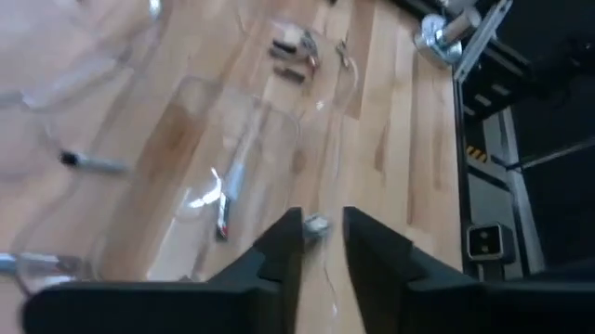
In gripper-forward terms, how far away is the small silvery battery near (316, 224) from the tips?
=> roughly 18.4 cm
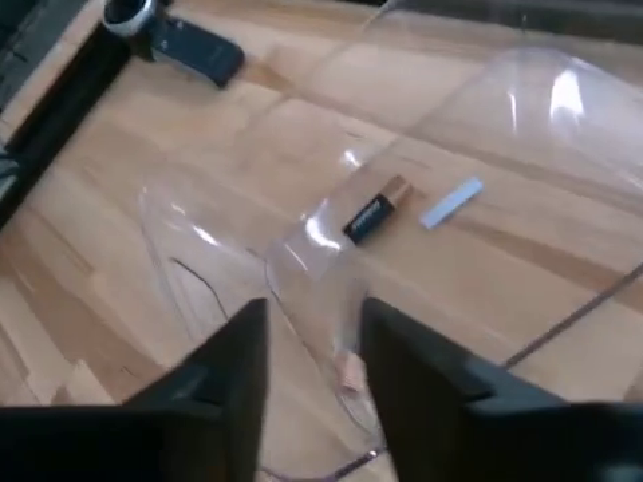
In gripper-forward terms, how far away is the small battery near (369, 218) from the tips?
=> roughly 16.0 cm
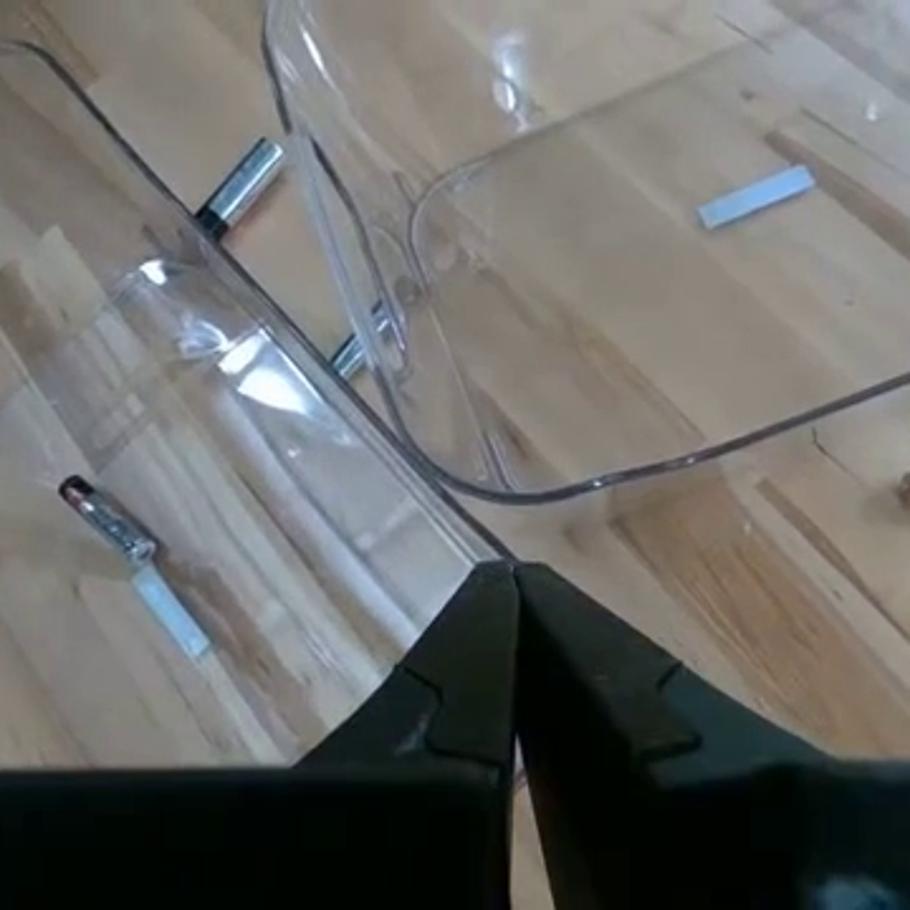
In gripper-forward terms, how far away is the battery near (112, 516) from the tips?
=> roughly 18.2 cm
